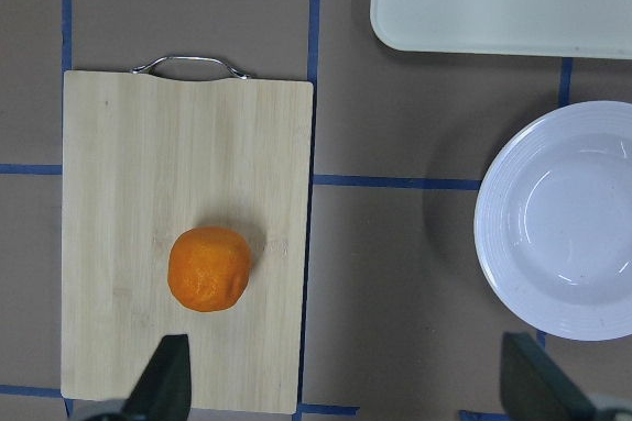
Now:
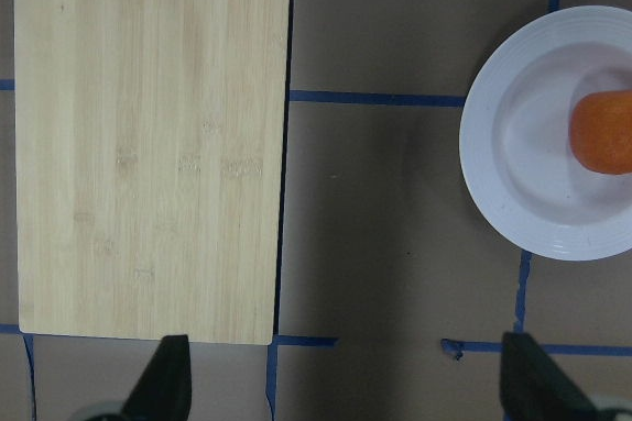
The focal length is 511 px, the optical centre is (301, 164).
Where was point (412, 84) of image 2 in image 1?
[428, 169]
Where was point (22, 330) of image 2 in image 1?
[64, 394]
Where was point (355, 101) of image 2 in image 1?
[374, 185]
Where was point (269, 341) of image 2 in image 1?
[293, 410]
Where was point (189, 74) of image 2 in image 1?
[221, 162]
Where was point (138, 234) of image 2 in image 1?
[172, 309]
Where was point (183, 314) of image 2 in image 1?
[212, 383]
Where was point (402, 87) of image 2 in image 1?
[419, 172]
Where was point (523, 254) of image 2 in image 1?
[537, 333]
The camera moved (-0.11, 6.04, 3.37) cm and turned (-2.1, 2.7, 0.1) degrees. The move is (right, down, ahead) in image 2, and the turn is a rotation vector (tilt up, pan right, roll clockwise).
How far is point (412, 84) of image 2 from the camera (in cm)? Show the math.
Same point in image 1: (428, 169)
Lens distortion: small
Corrected for the turn = (428, 169) rotated by (2.1, -2.7, -0.1) degrees = (403, 150)
Parallax in y = 150 − 84 = 66 px
Pixels from centre = 150 − 164 = -14 px
Depth = (focal length × move down − pixels from centre × move ahead) / parallax = (511 × 6.04 − (-14) × 3.37) / 66 = (3086.44 − (-47.18)) / 66 = 3133.62 / 66 = 47.5 cm
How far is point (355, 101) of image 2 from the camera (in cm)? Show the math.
Same point in image 1: (374, 185)
Lens distortion: small
Corrected for the turn = (374, 185) rotated by (2.1, -2.7, -0.1) degrees = (350, 166)
Parallax in y = 166 − 101 = 65 px
Pixels from centre = 166 − 164 = 2 px
Depth = (focal length × move down − pixels from centre × move ahead) / parallax = (511 × 6.04 − 2 × 3.37) / 65 = (3086.44 − 6.74) / 65 = 3079.7 / 65 = 47.4 cm
